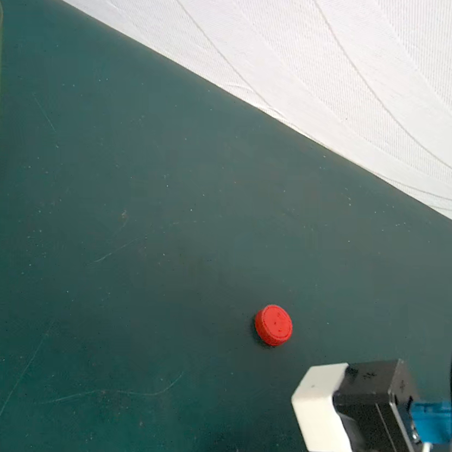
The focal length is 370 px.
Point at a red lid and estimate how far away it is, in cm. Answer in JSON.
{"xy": [271, 319], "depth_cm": 32.9}
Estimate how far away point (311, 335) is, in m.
0.352
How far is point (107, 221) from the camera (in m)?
0.327
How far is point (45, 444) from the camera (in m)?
0.233
